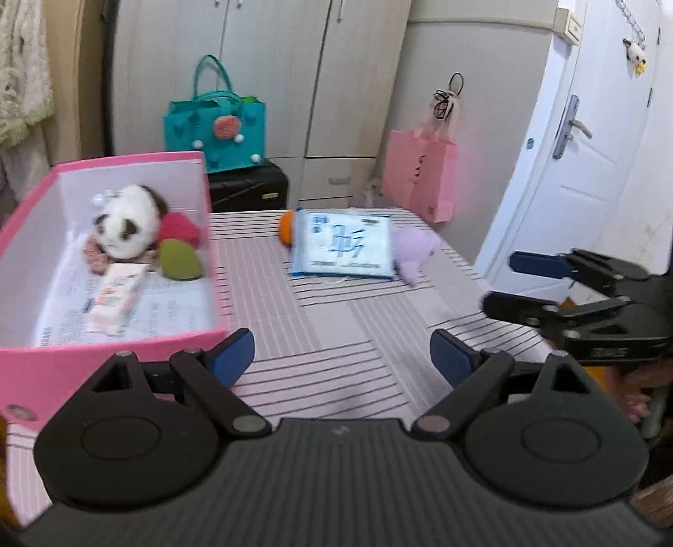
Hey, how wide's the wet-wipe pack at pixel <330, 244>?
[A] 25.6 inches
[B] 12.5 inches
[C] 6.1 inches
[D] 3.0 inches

D

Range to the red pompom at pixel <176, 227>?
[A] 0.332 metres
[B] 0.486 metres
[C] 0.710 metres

A

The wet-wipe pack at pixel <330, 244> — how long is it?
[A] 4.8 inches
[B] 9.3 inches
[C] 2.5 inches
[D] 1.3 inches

A

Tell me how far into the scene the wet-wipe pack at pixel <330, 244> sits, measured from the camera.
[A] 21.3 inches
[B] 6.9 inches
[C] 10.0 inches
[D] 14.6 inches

D

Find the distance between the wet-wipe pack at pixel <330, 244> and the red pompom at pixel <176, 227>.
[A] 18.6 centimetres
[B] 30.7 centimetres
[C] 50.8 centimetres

A

